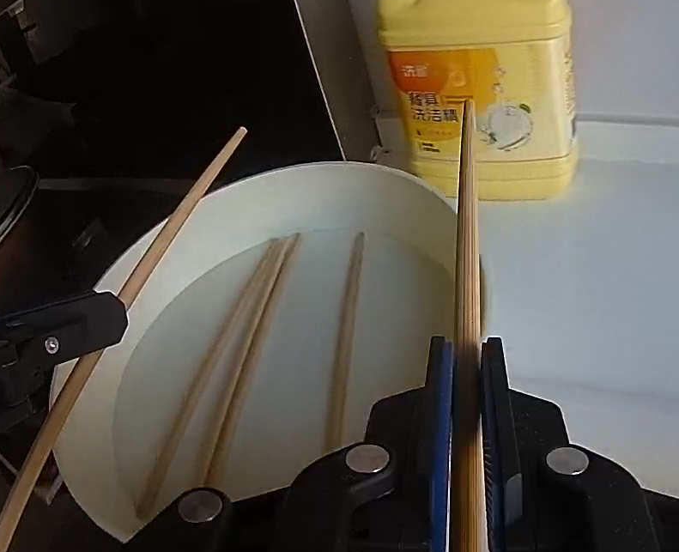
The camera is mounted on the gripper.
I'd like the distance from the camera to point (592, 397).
roughly 261mm
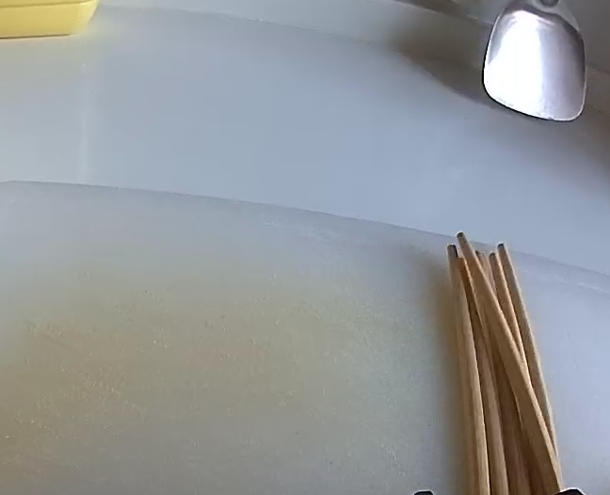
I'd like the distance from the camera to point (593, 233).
roughly 330mm
